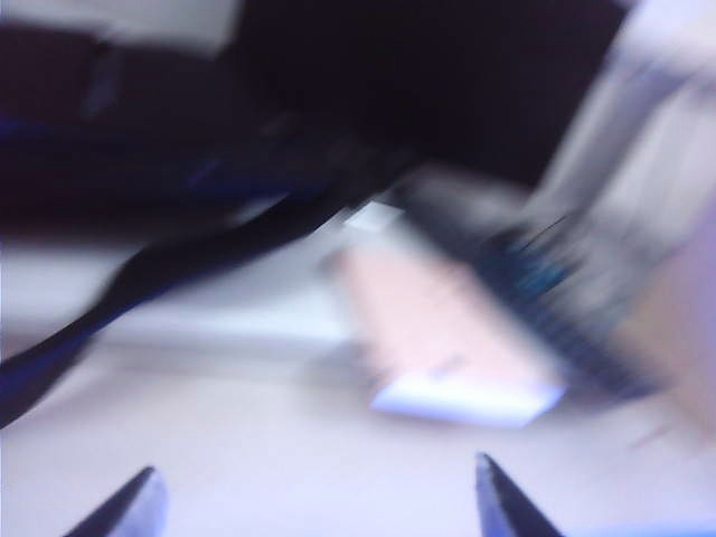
Operator: Where along the depth axis is pixel (73, 74), counting from the camera?
[a] 66 centimeters
[b] 43 centimeters
Robot: b
Operator: Estimate the real-world distance between pixel (591, 391) and pixel (157, 453).
[a] 9 centimeters
[b] 83 centimeters
[c] 40 centimeters
[d] 20 centimeters
Robot: c
Operator: how far away is pixel (157, 453) from the camera in this shot
[a] 33 centimeters
[b] 20 centimeters
[c] 54 centimeters
Robot: a
Operator: What's the camera's distance to pixel (210, 496)?
[a] 32 centimeters
[b] 56 centimeters
Robot: a
Operator: Of pixel (591, 391) and pixel (252, 411), which sits deeper in the scene?
[a] pixel (591, 391)
[b] pixel (252, 411)
Robot: a
